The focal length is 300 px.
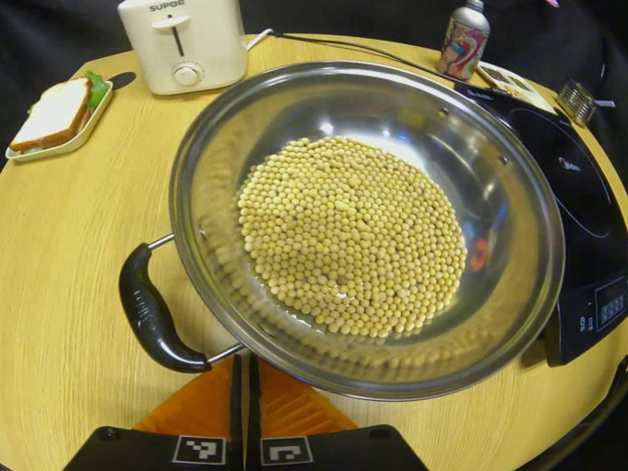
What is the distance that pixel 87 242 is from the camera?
17.9 cm

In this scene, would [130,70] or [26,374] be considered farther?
[130,70]

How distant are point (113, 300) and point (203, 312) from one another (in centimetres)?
6.7

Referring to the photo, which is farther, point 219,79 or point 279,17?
point 279,17

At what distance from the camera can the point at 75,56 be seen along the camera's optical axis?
31.3 cm

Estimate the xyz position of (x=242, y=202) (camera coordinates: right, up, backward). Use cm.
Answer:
(-5.0, 2.7, -20.1)

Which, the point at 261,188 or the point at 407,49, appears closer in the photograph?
the point at 261,188

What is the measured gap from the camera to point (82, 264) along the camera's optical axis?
170 millimetres

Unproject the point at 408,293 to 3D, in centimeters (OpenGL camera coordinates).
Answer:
(6.5, -4.4, -19.0)

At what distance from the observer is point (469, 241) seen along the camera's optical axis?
214 mm

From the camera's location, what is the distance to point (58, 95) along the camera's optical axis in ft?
0.712

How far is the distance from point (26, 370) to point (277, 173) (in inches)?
10.65

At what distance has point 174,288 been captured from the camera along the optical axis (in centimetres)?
17.6

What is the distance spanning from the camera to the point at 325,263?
0.193 m

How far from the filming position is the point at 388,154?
24.5 centimetres

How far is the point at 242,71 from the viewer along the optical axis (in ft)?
0.929

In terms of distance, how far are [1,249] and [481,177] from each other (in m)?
0.444

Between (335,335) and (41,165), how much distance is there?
0.346 m

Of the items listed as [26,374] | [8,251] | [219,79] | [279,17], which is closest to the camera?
[26,374]

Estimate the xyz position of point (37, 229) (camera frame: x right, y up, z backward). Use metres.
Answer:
(-0.241, 0.007, -0.175)

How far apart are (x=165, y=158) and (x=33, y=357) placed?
0.741ft

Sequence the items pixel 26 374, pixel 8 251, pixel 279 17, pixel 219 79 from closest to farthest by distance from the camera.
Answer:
pixel 26 374, pixel 8 251, pixel 219 79, pixel 279 17

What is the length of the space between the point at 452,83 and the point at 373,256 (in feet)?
1.235
